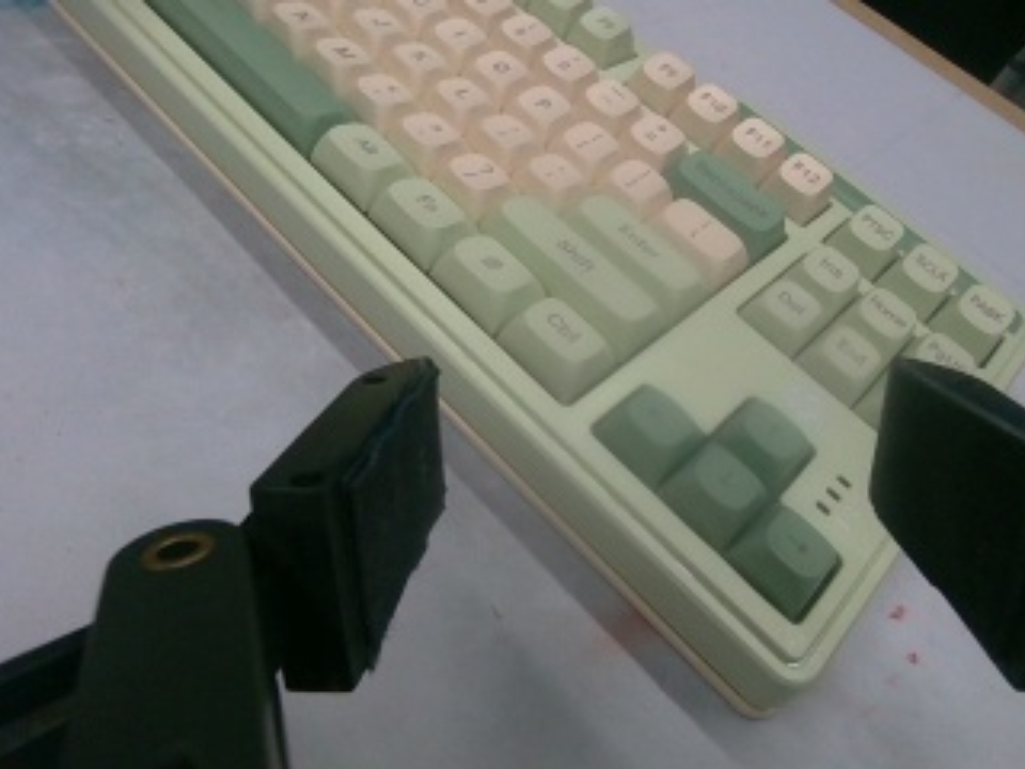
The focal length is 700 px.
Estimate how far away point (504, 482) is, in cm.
16.1
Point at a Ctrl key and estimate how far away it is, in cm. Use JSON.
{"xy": [552, 341], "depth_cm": 15.3}
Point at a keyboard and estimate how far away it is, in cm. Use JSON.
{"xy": [568, 225], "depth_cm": 18.1}
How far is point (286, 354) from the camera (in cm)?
16.4
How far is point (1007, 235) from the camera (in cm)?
31.0
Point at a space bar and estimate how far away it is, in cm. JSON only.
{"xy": [283, 88], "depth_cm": 17.7}
